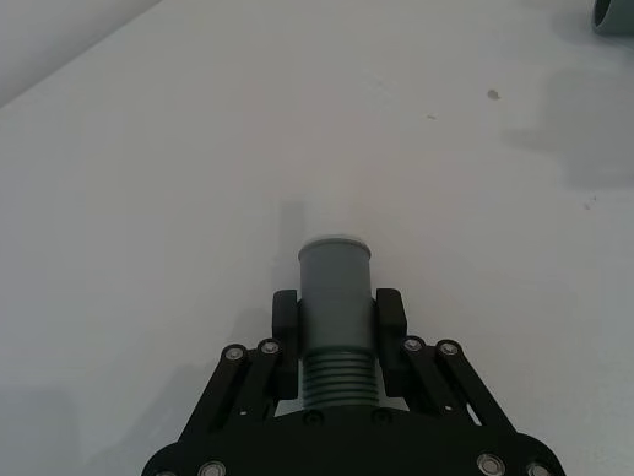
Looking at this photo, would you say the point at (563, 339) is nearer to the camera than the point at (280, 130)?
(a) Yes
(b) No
a
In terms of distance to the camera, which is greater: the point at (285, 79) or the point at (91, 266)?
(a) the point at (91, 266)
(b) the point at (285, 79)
b
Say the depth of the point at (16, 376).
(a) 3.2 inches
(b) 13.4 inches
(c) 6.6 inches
c
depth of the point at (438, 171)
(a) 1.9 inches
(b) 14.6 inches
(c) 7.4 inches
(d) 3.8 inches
c
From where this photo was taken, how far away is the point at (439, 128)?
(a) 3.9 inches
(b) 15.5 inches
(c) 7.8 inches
c
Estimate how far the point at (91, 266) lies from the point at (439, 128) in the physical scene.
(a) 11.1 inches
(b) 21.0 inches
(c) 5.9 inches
c
